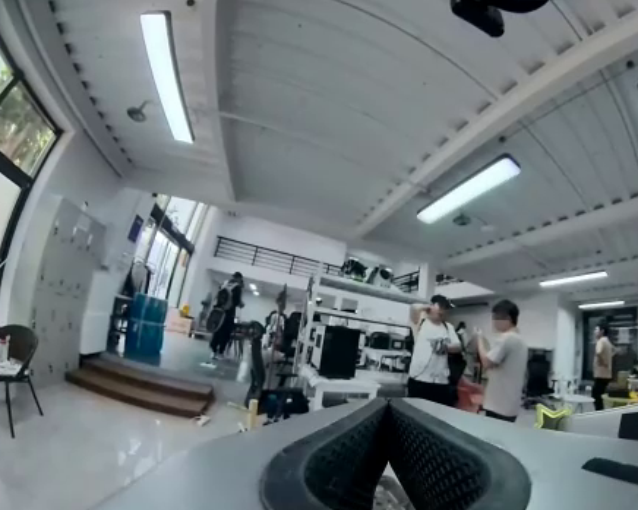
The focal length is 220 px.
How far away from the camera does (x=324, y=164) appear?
7.782ft

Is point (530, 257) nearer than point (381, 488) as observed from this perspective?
No

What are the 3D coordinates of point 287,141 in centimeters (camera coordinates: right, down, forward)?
(-34.0, -112.1, 216.7)

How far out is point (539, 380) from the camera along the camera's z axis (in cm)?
248.4

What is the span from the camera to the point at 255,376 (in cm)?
182.2

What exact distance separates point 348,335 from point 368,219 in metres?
1.774

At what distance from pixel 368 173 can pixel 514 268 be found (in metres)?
3.485

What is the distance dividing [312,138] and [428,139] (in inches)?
41.03

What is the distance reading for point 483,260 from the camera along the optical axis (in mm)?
3294

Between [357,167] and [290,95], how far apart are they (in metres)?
0.961

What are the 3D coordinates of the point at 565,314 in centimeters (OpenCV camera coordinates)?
(574.4, 122.7, 302.9)

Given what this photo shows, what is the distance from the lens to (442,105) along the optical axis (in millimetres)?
1341

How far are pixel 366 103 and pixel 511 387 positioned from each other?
2386mm

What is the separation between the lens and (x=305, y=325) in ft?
9.550

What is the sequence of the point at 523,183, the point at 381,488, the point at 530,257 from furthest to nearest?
the point at 530,257
the point at 523,183
the point at 381,488

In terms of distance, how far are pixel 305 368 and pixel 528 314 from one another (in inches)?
210.24

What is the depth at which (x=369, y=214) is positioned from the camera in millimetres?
3056

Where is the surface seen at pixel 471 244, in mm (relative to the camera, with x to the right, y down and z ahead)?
(2419, -241, 3012)

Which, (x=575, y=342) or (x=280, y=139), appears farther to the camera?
(x=575, y=342)

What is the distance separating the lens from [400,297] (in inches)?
121.41

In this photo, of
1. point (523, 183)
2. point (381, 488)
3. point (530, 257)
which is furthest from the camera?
point (530, 257)

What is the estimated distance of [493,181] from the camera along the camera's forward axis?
53.46 inches

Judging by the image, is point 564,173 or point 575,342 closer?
point 564,173
